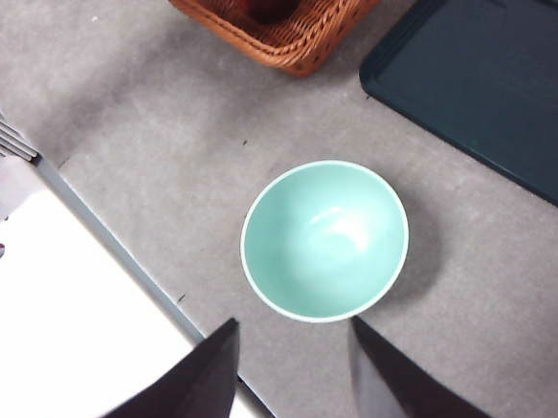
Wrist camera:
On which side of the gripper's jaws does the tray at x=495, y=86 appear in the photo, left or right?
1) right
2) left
1
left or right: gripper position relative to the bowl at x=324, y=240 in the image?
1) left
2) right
1
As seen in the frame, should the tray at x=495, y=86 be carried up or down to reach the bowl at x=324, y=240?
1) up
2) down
2
